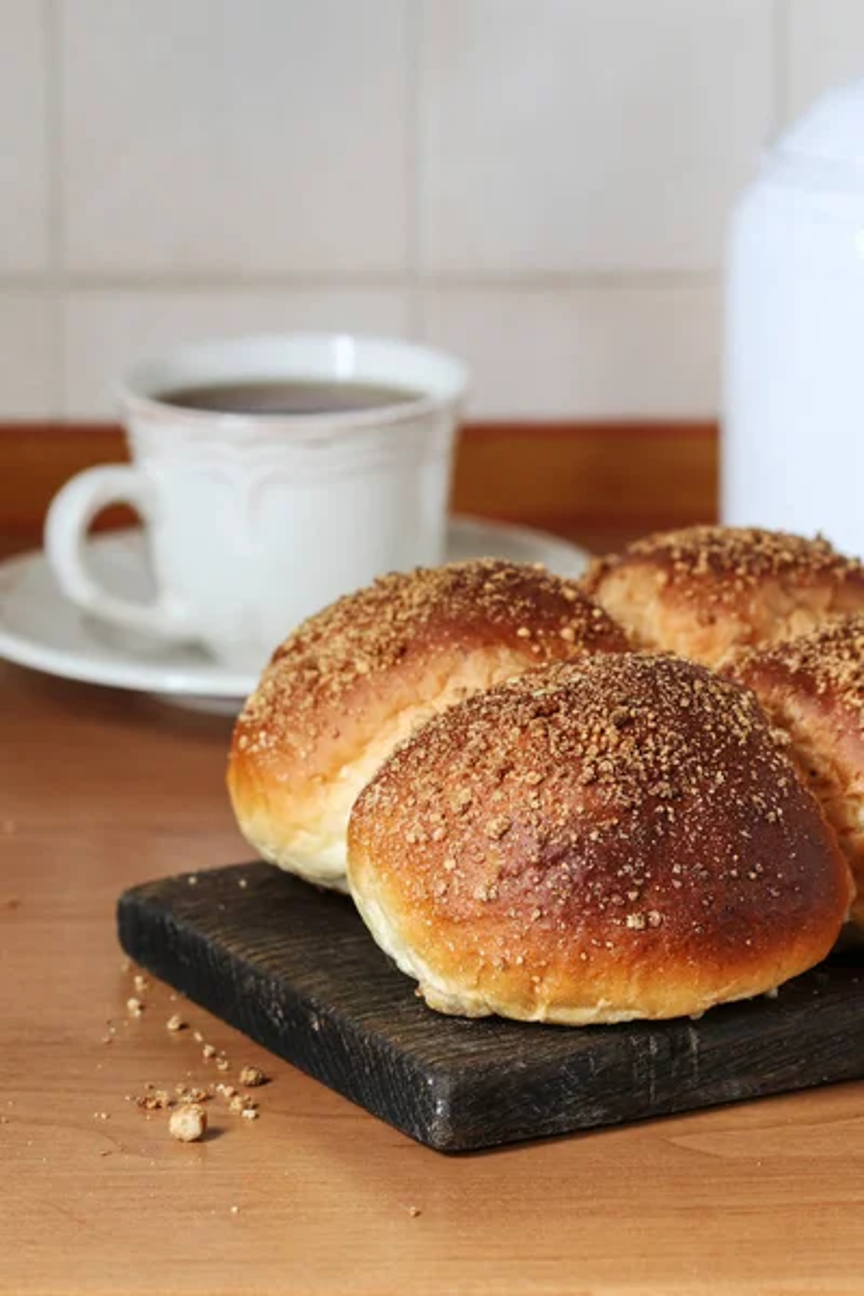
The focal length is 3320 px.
I'm about to grab the white ceramic cup. How wide is it, in cm? Tell me briefly.
Answer: 7.4 cm
Tell me the width of the cup handle in the real world. Give it in cm. Tell me briefly.
Answer: Approximately 2.9 cm.
The white ceramic cup length, in cm? Answer in a sentence.
Answer: I'd say 11.3 cm.
The golden brown bun seen at [599, 847] width, in cm? Tell me briefly.
Answer: Close to 9.0 cm.
